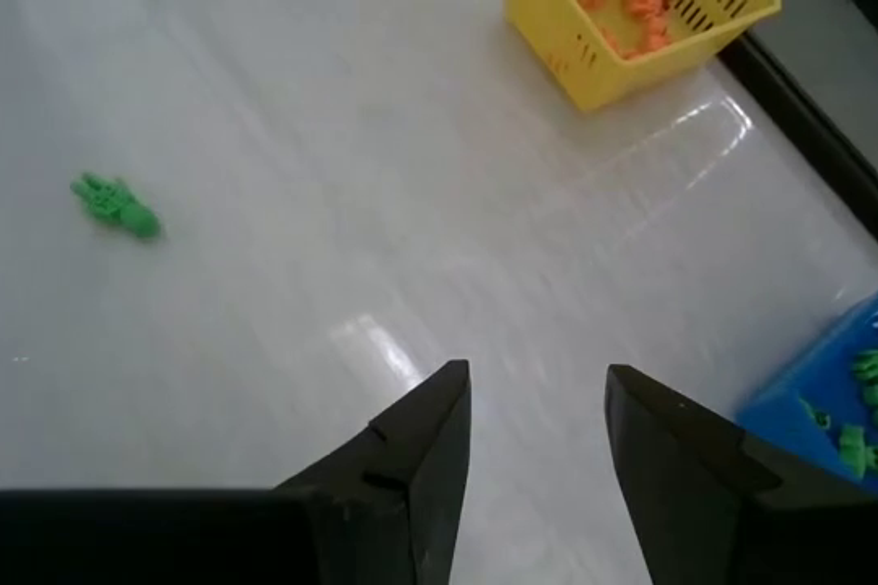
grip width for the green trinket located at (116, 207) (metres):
0.019
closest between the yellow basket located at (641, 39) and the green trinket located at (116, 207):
green trinket
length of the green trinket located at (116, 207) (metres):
0.037
